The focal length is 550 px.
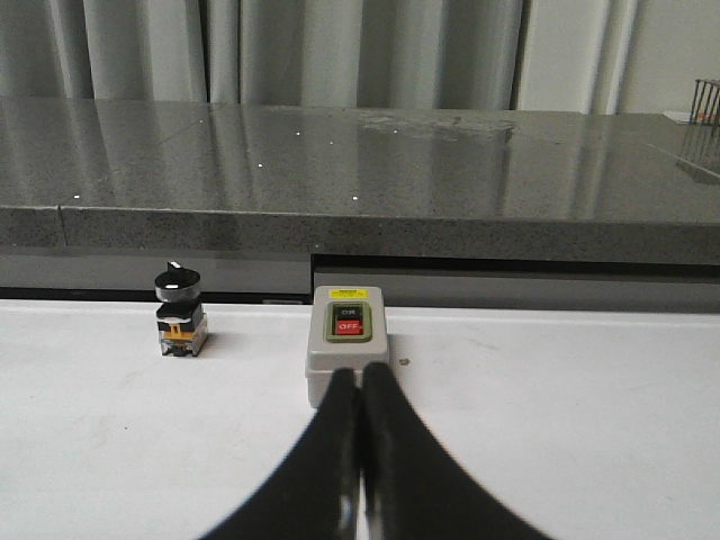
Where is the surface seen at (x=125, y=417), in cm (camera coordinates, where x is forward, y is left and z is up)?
(38.7, 16.0, -11.1)

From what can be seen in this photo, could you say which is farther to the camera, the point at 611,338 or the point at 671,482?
the point at 611,338

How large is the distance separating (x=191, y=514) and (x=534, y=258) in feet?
1.149

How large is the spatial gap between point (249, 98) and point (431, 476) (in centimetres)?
108.4

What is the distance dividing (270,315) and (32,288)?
23.8cm

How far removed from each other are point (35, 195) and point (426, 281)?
381 millimetres

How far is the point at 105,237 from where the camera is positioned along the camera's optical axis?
20.06 inches

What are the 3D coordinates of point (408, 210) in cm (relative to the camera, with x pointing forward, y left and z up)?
(51.1, -4.9, 4.2)

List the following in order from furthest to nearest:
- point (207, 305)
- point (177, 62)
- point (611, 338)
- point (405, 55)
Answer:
point (405, 55), point (177, 62), point (207, 305), point (611, 338)

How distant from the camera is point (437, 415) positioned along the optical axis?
0.397 metres

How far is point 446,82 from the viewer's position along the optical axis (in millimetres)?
1104

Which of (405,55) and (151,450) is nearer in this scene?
(151,450)

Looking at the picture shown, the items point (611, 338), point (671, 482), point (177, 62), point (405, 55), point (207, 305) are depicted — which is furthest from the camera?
point (405, 55)

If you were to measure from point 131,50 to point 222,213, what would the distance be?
750 mm

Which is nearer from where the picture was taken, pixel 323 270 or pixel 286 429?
pixel 286 429

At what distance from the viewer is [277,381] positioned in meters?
0.427

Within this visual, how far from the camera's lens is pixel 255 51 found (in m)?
1.051

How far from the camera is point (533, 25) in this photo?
104.0 cm

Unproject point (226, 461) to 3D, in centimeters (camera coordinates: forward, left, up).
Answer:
(35.3, 8.2, -13.0)

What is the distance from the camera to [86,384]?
0.420 meters

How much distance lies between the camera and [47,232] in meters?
0.507

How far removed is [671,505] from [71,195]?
0.539 m

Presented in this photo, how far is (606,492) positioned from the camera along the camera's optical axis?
0.337m
